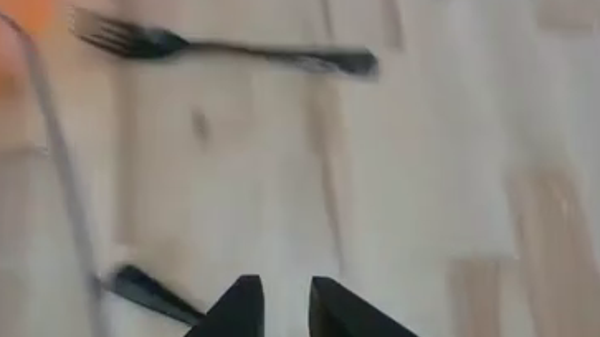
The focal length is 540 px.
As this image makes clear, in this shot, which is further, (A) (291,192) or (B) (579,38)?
(B) (579,38)

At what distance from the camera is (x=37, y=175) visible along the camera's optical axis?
277 mm

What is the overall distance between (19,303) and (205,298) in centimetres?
9.5

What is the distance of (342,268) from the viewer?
0.939ft

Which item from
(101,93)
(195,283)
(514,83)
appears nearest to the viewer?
(195,283)

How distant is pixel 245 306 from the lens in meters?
0.087

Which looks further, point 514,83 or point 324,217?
point 514,83

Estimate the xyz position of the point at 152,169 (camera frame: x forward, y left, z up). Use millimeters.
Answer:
(289, 81, 0)

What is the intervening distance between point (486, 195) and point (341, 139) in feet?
0.286

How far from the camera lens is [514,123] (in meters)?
0.333

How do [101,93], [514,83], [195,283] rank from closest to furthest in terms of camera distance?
[195,283], [101,93], [514,83]

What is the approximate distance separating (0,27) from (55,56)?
3.9 cm

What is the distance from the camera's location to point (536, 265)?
0.304 m

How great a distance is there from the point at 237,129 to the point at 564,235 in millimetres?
191

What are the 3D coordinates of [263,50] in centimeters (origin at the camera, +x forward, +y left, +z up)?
(32.4, 2.3, 7.0)

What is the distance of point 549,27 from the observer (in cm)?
36.0

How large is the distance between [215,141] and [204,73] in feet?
0.142

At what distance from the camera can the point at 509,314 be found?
0.959 feet

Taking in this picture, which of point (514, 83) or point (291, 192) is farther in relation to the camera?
point (514, 83)

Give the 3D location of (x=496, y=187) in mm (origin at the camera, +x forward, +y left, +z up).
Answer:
(317, -110, -11)

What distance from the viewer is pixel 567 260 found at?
0.308 m

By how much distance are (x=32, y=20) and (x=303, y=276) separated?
218 mm

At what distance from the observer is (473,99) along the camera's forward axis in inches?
13.15
